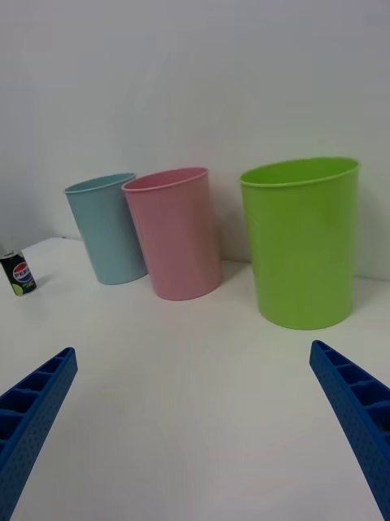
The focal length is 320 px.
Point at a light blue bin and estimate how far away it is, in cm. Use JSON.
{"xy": [103, 217], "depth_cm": 65.2}
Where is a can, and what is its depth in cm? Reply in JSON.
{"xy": [15, 266], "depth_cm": 75.9}
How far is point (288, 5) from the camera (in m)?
0.418
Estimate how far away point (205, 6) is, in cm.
48.4
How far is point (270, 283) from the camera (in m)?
0.458
